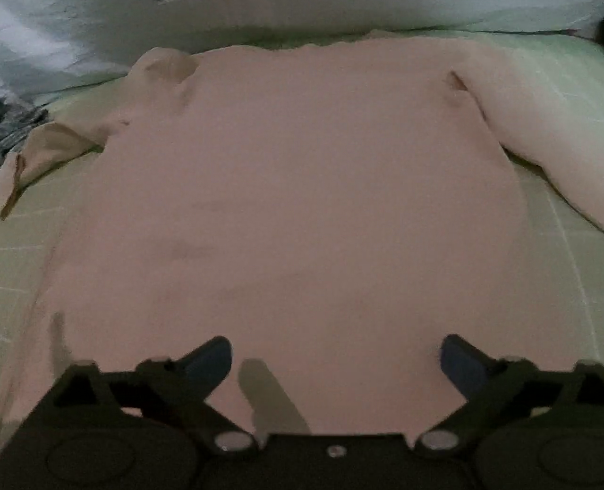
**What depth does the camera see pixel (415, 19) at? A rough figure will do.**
Estimated at 0.34 m.

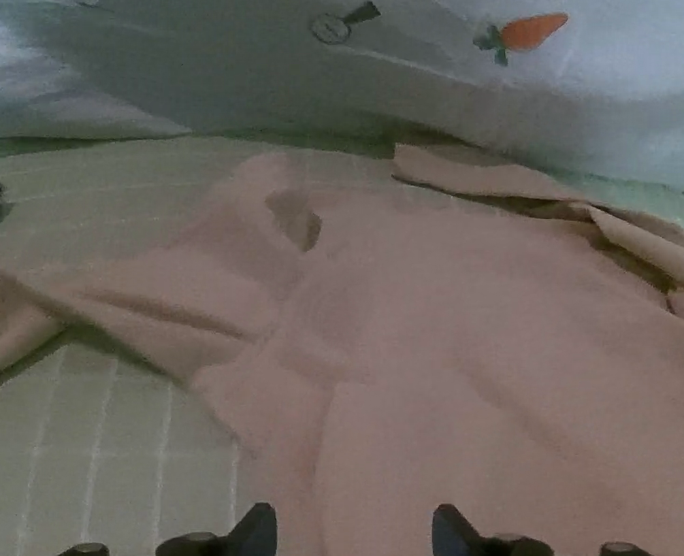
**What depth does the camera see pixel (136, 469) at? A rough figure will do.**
Estimated at 0.23 m.

